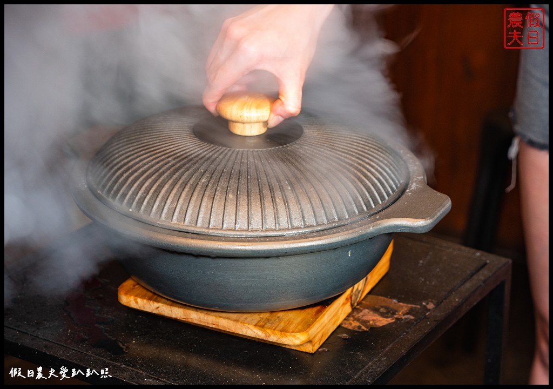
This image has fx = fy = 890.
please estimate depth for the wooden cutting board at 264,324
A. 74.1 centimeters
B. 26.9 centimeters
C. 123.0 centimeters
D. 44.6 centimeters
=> A
